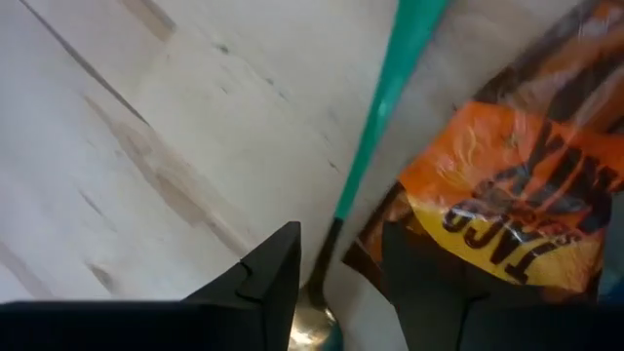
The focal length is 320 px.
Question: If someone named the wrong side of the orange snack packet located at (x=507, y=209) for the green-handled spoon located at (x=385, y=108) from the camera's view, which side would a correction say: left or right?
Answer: Left

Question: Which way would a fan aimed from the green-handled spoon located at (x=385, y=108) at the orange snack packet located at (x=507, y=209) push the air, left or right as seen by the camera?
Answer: Right

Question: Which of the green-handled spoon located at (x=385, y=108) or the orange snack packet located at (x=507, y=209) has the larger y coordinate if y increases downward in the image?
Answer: The orange snack packet

